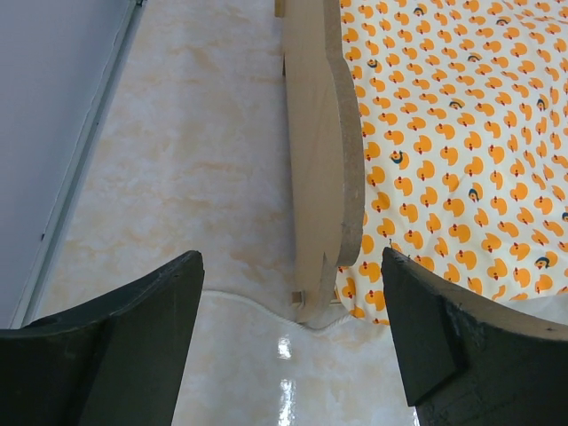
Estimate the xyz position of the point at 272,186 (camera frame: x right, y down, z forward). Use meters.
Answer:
(-0.019, -0.032, 0.418)

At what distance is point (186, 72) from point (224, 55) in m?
0.06

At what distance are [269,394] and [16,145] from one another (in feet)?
1.23

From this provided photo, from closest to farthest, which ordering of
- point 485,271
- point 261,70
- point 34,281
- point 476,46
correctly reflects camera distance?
point 485,271, point 476,46, point 34,281, point 261,70

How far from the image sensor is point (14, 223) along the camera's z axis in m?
0.38

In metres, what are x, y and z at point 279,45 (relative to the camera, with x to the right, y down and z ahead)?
(-0.014, -0.243, 0.499)

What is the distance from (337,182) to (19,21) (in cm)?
40.6

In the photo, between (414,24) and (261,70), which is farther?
(261,70)

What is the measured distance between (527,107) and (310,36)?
22.9cm

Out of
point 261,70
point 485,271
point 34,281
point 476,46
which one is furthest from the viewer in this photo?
point 261,70

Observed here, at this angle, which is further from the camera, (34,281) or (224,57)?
(224,57)

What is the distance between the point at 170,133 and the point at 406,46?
0.950ft

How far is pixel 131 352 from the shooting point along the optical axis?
84 mm

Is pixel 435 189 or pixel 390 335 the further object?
pixel 390 335

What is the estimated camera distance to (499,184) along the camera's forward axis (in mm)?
294

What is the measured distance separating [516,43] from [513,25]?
24 millimetres

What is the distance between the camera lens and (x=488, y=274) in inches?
10.70

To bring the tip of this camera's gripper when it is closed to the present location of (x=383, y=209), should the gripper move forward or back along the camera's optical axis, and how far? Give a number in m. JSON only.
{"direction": "forward", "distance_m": 0.133}

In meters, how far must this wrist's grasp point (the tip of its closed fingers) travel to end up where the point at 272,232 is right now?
0.25

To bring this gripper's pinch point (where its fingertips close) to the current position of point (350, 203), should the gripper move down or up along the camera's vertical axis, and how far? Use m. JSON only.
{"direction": "up", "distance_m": 0.023}

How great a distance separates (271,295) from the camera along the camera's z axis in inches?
14.67

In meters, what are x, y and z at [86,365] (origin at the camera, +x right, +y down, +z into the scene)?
(-0.039, 0.029, 0.066)

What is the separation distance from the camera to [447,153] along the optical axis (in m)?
0.29

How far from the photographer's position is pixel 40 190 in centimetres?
41.5

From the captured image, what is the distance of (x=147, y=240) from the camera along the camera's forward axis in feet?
1.26

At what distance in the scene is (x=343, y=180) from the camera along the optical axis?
14.1 cm

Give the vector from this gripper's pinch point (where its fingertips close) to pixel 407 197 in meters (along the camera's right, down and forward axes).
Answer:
(0.096, -0.032, 0.133)
